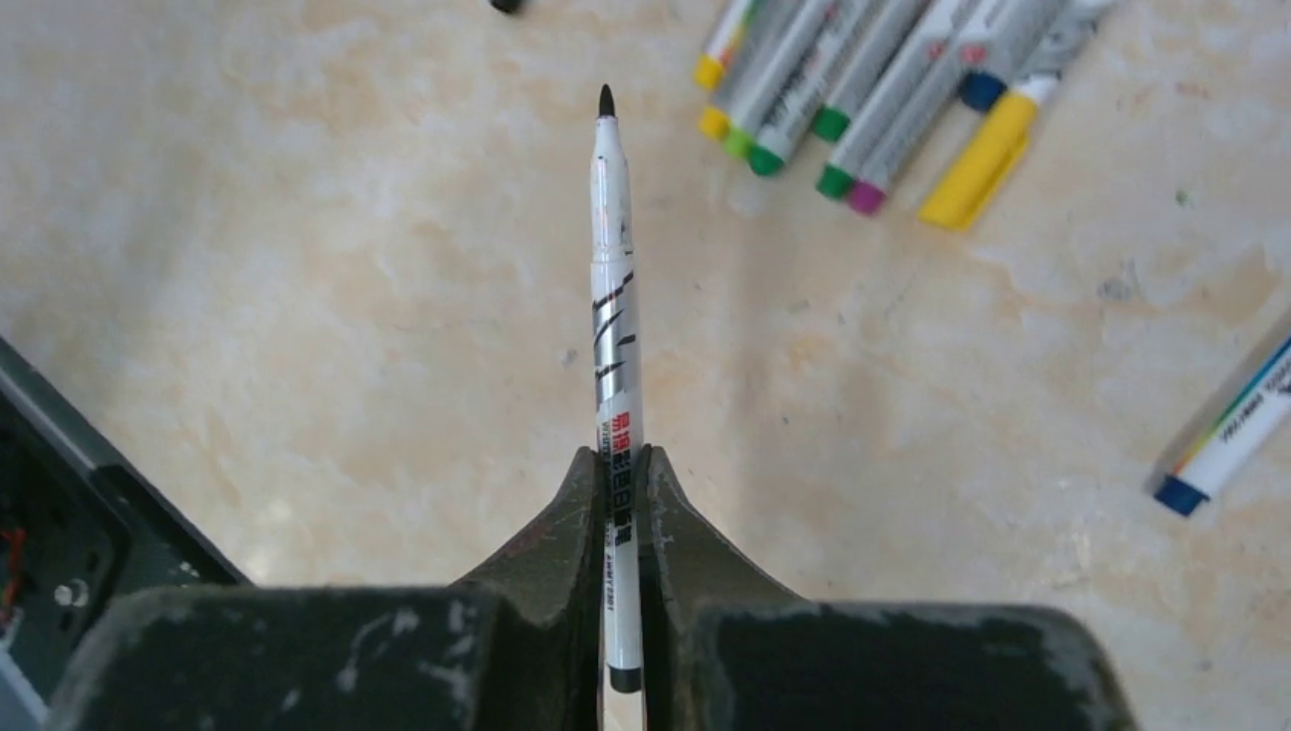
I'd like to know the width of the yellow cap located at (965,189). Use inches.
Something like 0.6 in.
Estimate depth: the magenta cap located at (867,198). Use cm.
19.6 cm or so.
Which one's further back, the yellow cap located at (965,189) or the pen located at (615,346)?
The yellow cap is farther.
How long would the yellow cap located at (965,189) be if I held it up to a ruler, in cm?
Roughly 4.1 cm.
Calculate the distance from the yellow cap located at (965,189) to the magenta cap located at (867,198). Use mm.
Somewhere around 27 mm.
